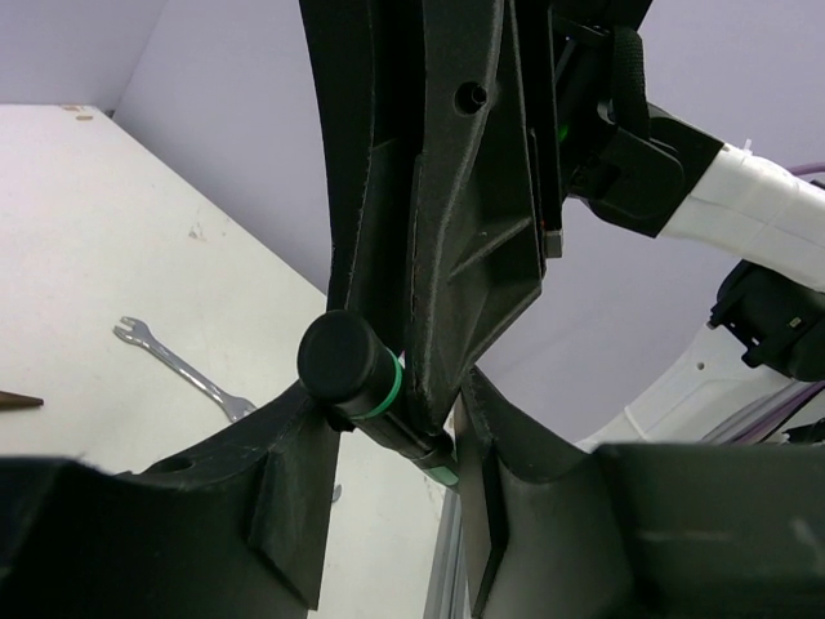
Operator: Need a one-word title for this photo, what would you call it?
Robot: Robotics
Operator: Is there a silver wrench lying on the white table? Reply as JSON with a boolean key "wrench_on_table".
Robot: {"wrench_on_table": true}
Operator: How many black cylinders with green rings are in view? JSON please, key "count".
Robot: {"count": 1}
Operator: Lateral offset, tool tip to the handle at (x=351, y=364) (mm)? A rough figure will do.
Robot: left 7 millimetres
